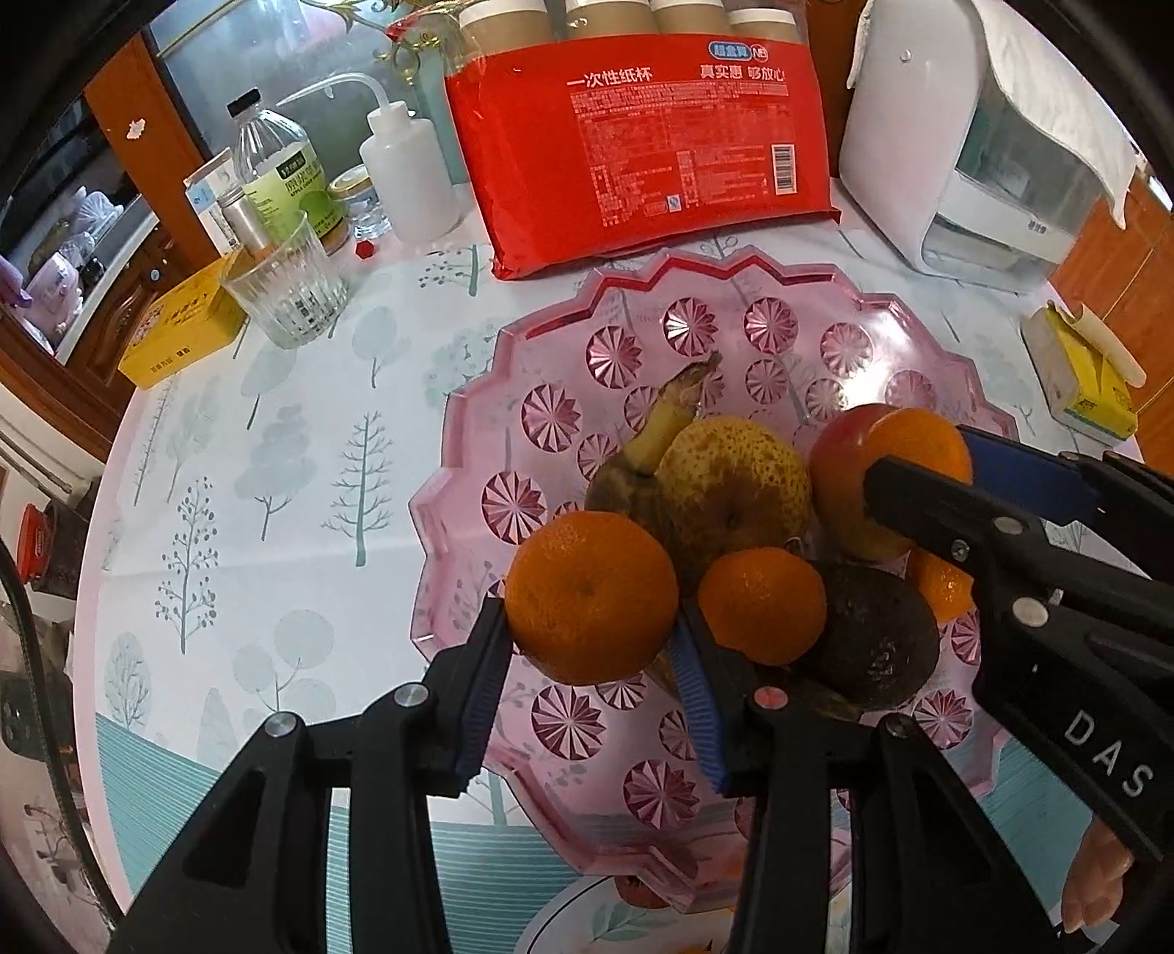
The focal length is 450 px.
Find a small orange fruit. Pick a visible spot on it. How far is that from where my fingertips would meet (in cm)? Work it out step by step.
Where the fingertips would meet: at (583, 614), depth ≈ 13.1 cm
Small orange fruit: at (588, 584), depth ≈ 10.4 cm
Ahead = object depth − fingertip depth = 10.4 − 13.1 = -2.7 cm
Right of the fingertips ≈ 0.1 cm
Down from the fingertips ≈ -1.4 cm
Straight-line distance = √(ahead² + right² + down²) = √((-2.7)² + 0.1² + (-1.4)²) = 3.0 cm
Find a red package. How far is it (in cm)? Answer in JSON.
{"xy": [609, 144], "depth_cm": 21.0}
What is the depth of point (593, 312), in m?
0.190
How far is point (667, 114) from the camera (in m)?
0.201
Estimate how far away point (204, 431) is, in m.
0.270
